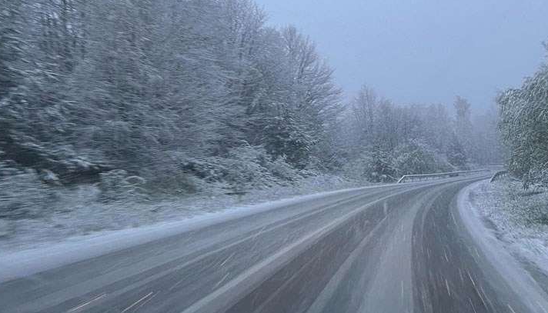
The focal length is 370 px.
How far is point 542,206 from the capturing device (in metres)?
14.7

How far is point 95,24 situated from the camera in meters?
12.4

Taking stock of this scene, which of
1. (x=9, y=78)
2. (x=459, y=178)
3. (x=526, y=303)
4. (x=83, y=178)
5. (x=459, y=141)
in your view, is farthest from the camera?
(x=459, y=141)

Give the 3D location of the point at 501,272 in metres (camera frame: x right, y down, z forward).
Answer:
(3.22, 1.64, 5.31)

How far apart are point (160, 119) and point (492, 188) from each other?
2462 cm

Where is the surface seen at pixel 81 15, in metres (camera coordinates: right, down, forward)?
(-6.90, -5.04, 13.36)

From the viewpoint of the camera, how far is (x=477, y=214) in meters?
12.2

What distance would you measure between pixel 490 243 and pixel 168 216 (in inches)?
298

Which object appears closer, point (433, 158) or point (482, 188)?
point (482, 188)

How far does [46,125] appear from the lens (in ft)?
36.2

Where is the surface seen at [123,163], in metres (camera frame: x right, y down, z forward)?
(-5.22, 0.24, 12.94)

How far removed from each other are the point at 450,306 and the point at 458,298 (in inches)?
13.9

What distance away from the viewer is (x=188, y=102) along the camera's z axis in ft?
47.8

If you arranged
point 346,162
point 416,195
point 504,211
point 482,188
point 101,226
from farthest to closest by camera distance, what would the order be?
point 346,162
point 482,188
point 416,195
point 504,211
point 101,226

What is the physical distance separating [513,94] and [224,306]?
13611 millimetres

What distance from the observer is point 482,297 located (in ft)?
13.9

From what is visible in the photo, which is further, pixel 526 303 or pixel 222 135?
pixel 222 135

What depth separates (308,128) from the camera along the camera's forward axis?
29384mm

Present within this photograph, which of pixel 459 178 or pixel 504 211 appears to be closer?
pixel 504 211

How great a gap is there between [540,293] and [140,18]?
43.9ft

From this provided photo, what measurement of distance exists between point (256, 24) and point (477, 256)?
23.9 m

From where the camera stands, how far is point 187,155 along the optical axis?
51.2ft

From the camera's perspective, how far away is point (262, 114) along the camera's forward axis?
25286mm
